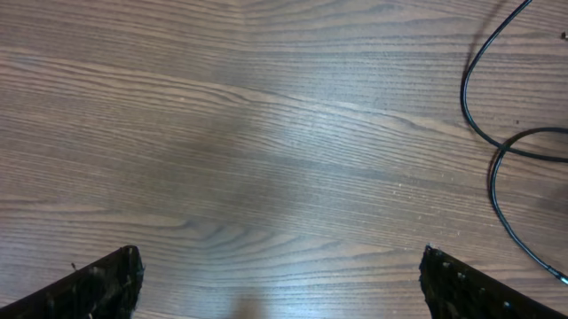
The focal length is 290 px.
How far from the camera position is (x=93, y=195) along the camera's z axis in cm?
33.3

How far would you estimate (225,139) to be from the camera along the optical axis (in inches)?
13.07

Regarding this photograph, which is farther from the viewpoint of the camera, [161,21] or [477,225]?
[477,225]

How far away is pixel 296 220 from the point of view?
344mm

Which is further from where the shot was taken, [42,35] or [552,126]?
[552,126]

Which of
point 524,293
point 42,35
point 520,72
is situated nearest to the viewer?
point 42,35

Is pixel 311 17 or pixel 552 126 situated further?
pixel 552 126

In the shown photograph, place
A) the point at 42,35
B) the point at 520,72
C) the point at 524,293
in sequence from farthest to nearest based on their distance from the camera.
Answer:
1. the point at 524,293
2. the point at 520,72
3. the point at 42,35

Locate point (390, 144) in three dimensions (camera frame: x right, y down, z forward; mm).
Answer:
(124, -18, 340)

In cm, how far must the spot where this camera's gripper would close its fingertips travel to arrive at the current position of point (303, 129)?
24.9

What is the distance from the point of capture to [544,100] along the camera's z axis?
342 mm

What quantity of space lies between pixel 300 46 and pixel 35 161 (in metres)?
0.330

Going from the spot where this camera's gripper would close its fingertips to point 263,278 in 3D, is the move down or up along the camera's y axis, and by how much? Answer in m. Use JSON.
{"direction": "down", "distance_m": 0.111}

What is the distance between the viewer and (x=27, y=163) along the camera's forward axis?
327mm

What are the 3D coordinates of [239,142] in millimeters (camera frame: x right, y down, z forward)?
(-53, -20, 333)

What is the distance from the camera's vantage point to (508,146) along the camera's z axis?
344 millimetres

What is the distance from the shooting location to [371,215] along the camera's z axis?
0.347m

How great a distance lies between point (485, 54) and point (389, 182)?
187 mm

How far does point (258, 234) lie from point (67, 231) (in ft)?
0.739

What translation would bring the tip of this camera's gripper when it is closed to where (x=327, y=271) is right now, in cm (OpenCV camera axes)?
(5.3, 10.3, 25.6)

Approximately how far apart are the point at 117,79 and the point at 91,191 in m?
0.133

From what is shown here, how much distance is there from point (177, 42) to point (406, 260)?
14.66 inches

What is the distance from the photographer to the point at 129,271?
0.088m

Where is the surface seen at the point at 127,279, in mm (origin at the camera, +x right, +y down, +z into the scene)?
(-48, 36, 87)

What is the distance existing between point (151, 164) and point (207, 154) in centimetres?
6.6

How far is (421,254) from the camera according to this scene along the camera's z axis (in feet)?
1.161

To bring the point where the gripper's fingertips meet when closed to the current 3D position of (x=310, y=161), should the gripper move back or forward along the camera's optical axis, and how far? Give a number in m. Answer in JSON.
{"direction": "forward", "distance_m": 0.242}
